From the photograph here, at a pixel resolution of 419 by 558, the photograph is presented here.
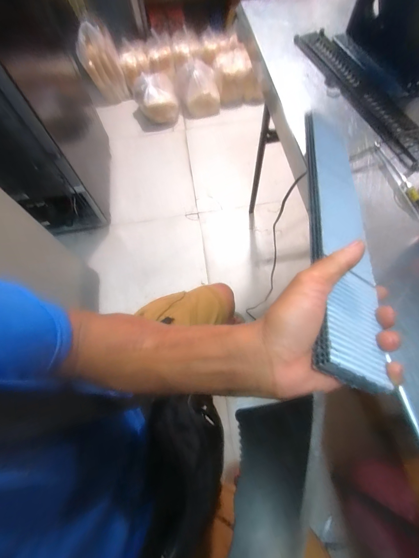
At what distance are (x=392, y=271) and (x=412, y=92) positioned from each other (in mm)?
354

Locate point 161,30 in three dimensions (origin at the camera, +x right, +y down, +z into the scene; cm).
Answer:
(-25.6, -133.6, 143.0)

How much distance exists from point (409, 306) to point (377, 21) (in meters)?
0.522

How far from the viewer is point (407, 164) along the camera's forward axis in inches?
16.05

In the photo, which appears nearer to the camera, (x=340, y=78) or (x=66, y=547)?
(x=66, y=547)

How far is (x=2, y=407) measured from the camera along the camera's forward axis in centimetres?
18.7

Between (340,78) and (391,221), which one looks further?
(340,78)

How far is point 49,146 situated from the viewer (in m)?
0.889

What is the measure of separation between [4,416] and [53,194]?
104.4 cm

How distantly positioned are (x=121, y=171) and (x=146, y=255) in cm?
70.0

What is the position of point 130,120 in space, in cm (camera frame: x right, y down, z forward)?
(-48.2, -97.1, 162.7)

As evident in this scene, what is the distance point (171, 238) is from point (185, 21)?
1152mm

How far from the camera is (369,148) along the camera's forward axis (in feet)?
1.353

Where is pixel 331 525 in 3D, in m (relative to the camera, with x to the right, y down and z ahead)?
(0.361, 0.733, 0.792)

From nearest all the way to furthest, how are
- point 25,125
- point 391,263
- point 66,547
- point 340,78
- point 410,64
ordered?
1. point 66,547
2. point 391,263
3. point 410,64
4. point 340,78
5. point 25,125

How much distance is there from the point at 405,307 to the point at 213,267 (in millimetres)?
953

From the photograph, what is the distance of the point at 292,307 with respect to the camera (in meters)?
0.191

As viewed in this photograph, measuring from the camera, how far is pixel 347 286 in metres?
0.229

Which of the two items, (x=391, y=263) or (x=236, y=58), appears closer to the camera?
(x=391, y=263)

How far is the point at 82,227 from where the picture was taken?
50.53 inches

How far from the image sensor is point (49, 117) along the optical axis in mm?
1437

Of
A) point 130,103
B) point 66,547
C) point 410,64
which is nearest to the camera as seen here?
point 66,547

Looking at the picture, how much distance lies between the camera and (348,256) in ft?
0.692
